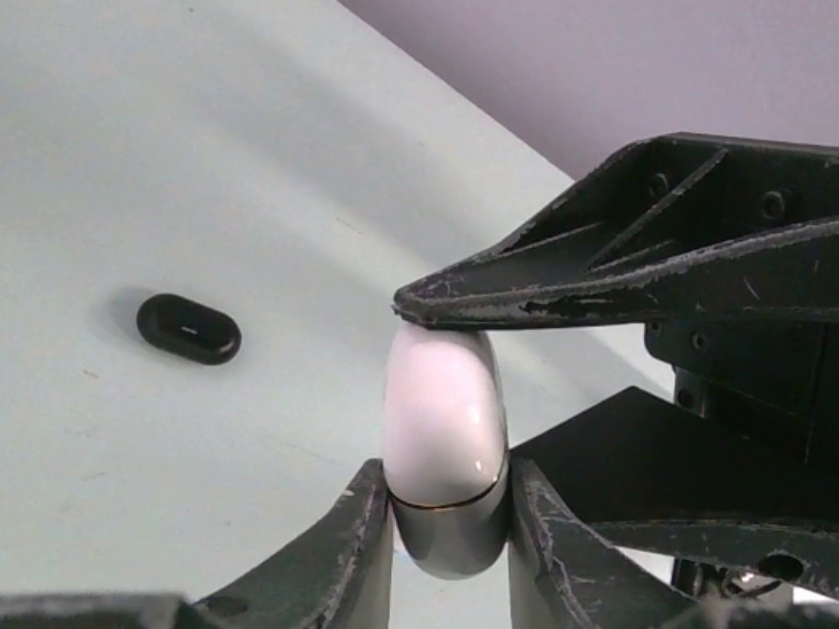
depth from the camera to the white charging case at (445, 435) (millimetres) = 121
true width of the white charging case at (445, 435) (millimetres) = 23
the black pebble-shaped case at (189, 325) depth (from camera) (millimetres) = 456
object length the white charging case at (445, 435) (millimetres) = 47
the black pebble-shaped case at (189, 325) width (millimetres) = 39
